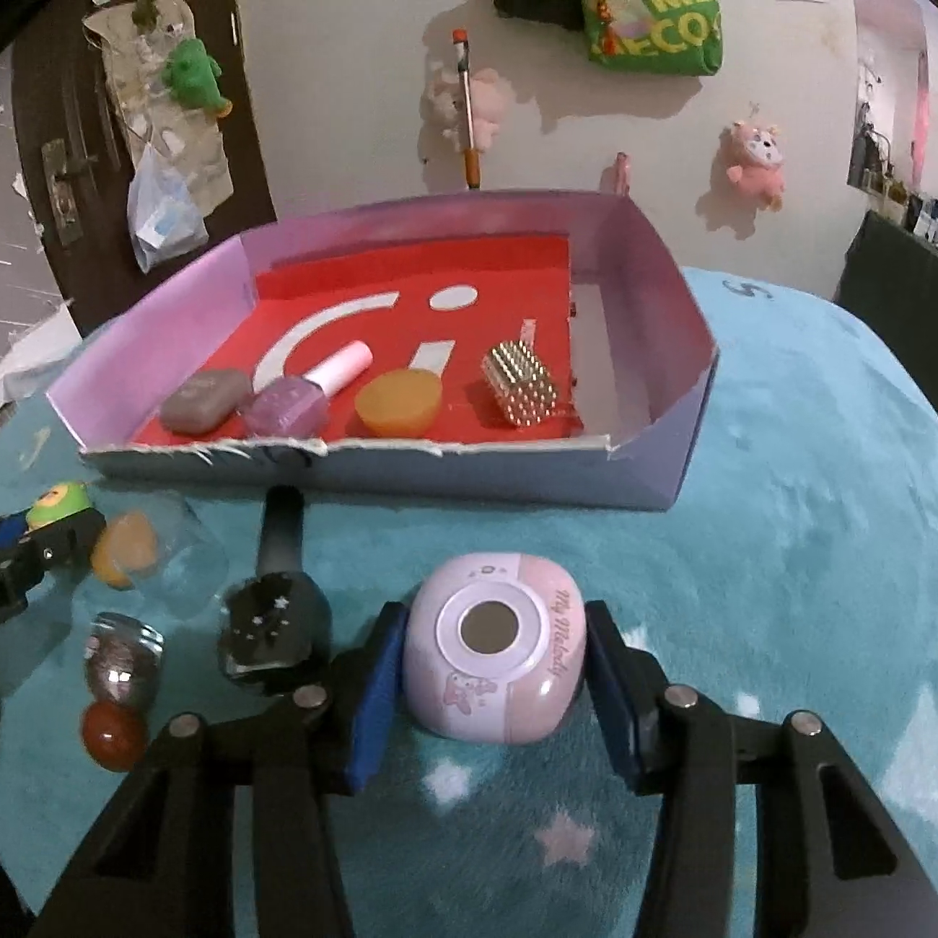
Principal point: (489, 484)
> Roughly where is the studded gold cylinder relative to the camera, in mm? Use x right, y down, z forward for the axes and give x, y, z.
(11, -45, 168)
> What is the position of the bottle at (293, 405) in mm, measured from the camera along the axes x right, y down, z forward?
(-88, -42, 178)
